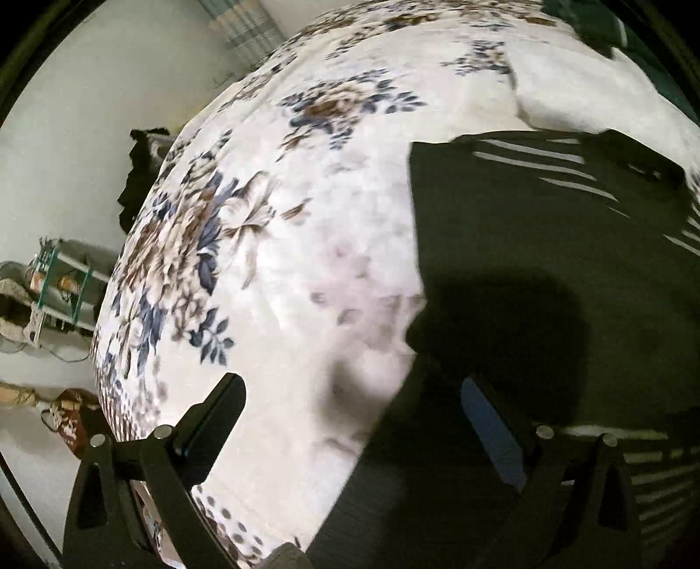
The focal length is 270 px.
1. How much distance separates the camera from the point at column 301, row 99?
0.356 metres.
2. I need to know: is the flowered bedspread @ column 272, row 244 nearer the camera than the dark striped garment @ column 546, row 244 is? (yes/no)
No.
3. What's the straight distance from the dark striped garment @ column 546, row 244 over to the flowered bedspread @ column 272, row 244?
0.244 metres.
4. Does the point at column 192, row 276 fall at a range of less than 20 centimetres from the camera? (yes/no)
No.
